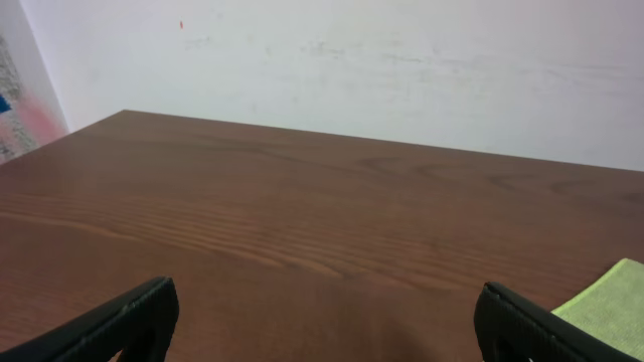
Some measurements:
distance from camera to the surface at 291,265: 33 centimeters
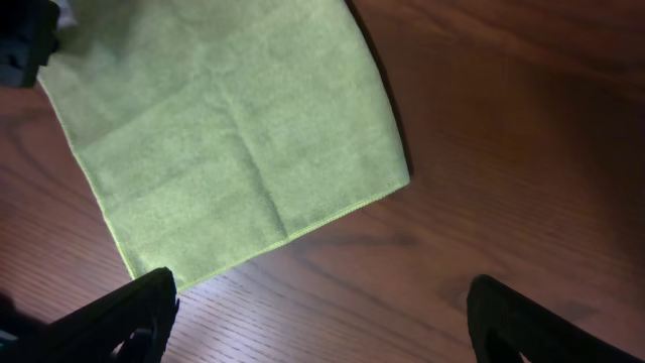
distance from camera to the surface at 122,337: 7 centimeters
